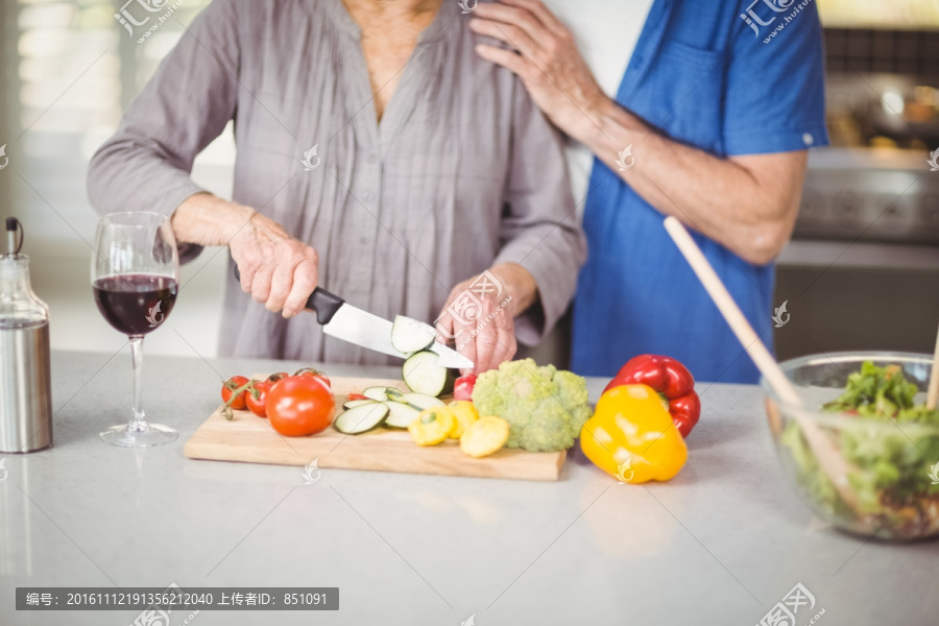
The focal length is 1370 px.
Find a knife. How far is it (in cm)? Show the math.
Pixel: (366, 328)
Edge pixels: (235, 273), (471, 367)
Size in the image = √((471 − 235)² + (367 − 273)²) = 254 px
True size ≈ 25.3 cm
Depth = focal length × true size / size in the image = 1370 × 25.3 / 254 = 136.5 cm
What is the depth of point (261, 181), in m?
1.74
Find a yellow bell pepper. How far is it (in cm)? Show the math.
Pixel: (633, 436)
Edge pixels: (597, 408), (678, 471)
Size in the image = √((678 − 597)² + (471 − 408)²) = 103 px
True size ≈ 8.8 cm
Depth = focal length × true size / size in the image = 1370 × 8.8 / 103 = 117.0 cm
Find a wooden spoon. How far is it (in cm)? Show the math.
Pixel: (767, 364)
Edge pixels: (667, 218), (857, 508)
Size in the image = √((857 − 667)² + (508 − 218)²) = 347 px
True size ≈ 27.3 cm
Depth = focal length × true size / size in the image = 1370 × 27.3 / 347 = 107.8 cm
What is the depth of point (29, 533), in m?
1.07
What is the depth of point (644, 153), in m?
1.70
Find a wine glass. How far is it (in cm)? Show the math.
Pixel: (135, 298)
Edge pixels: (135, 211), (139, 444)
Size in the image = √((139 − 135)² + (444 − 211)²) = 233 px
True size ≈ 20.7 cm
Depth = focal length × true size / size in the image = 1370 × 20.7 / 233 = 121.7 cm
